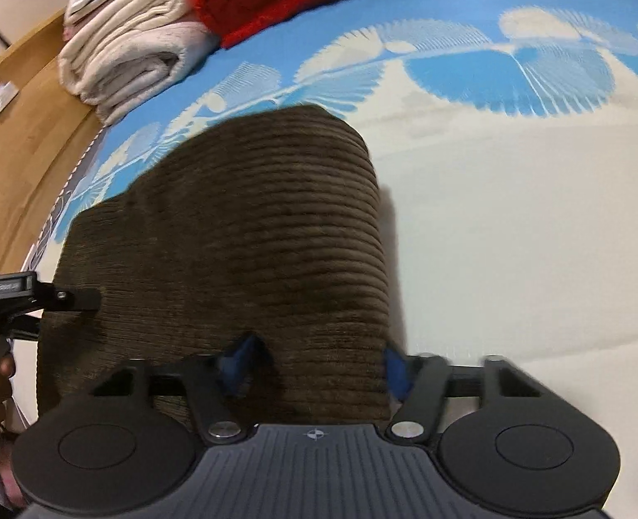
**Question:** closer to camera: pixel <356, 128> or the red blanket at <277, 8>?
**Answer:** pixel <356, 128>

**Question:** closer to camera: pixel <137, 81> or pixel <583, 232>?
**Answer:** pixel <583, 232>

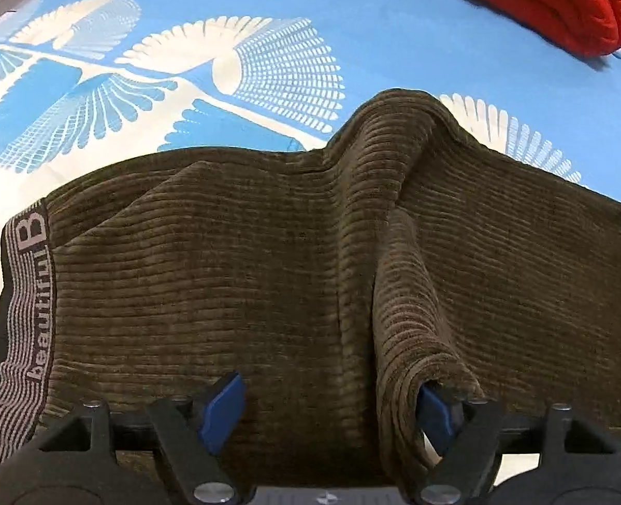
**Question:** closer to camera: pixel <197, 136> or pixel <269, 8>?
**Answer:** pixel <197, 136>

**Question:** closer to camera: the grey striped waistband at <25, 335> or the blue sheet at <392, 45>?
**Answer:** grey striped waistband

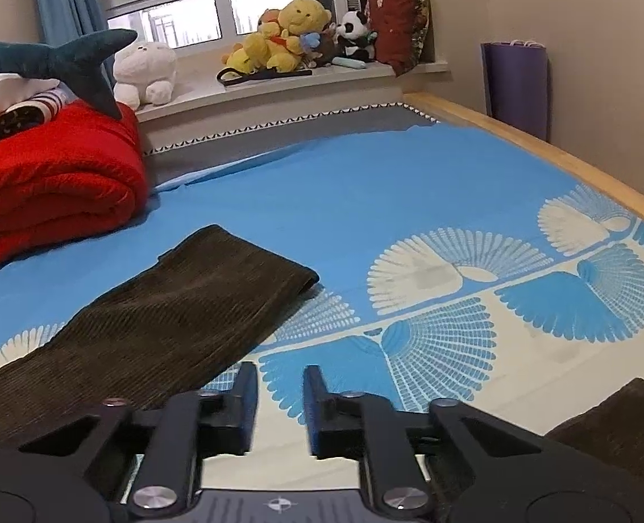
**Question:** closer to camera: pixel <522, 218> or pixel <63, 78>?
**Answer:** pixel <522, 218>

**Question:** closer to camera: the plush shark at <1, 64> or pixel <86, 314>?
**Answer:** pixel <86, 314>

